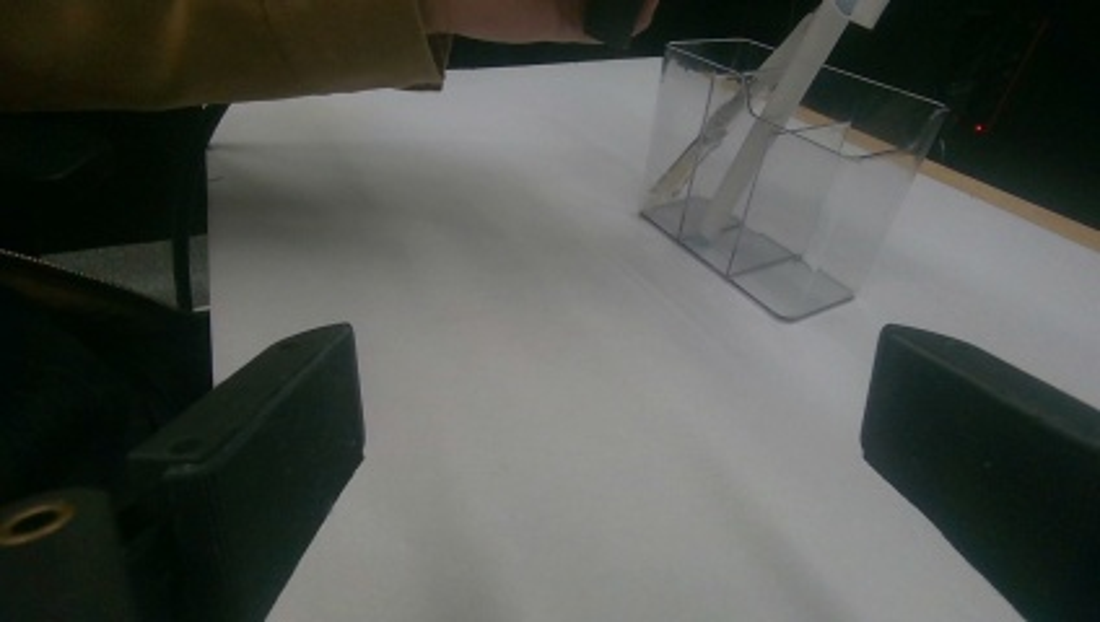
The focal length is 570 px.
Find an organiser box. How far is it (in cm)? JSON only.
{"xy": [789, 182], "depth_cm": 24.9}
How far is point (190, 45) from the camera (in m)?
0.270
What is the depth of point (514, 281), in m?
0.289
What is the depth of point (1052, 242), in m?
0.370
